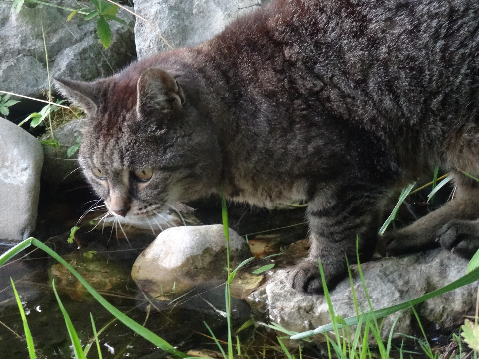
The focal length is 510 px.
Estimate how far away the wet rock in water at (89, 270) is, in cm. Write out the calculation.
Opposite edges: (58, 290), (125, 266)
True span: about 35.1 cm
Span in pixels = sqrt((125 - 58)^2 + (290 - 266)^2) = 71 px
Depth = focal length * true span / span in pixels = 510 * 35.1 / 71 = 252.1 cm
